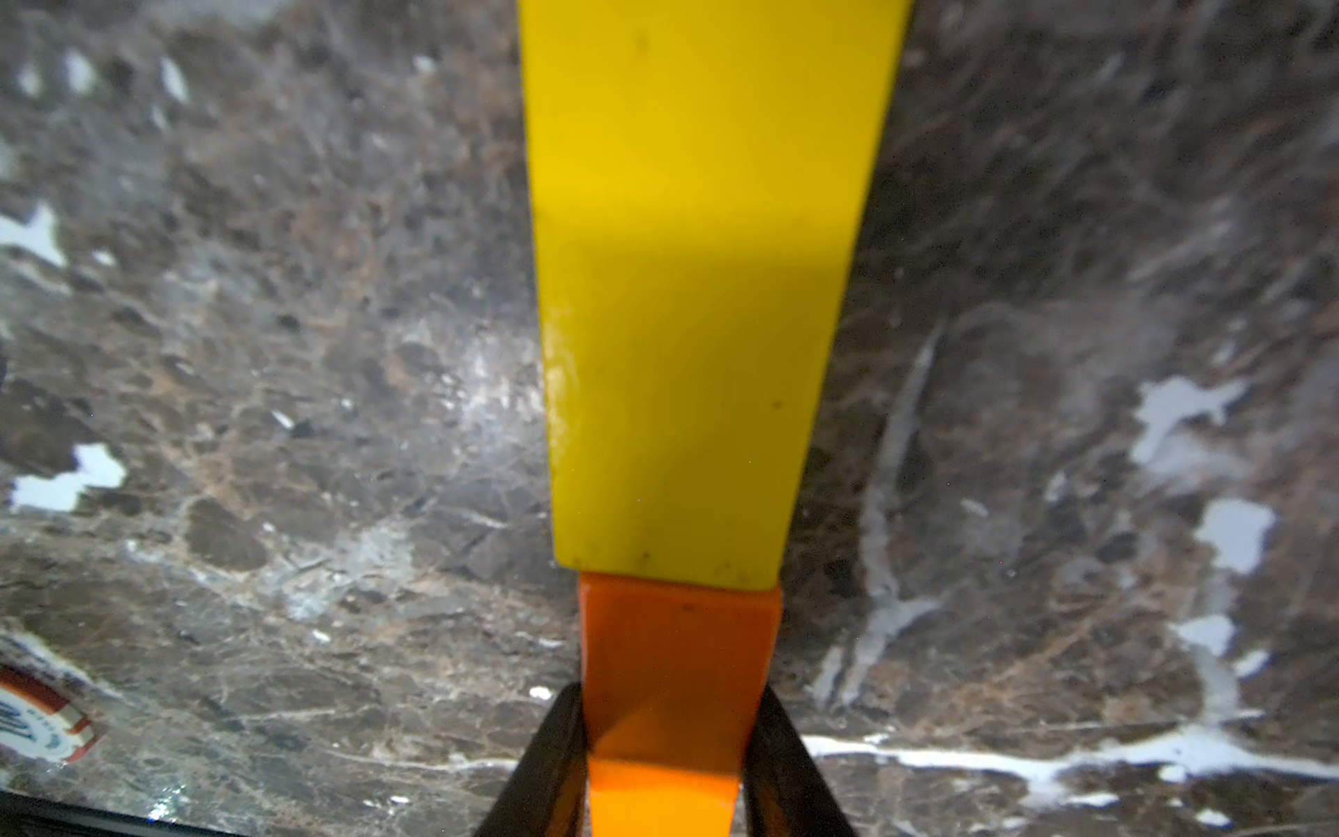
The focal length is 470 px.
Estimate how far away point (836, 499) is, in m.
0.071
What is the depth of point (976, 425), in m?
0.064
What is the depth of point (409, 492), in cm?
7.9
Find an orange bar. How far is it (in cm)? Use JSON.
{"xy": [676, 643], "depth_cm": 6.8}
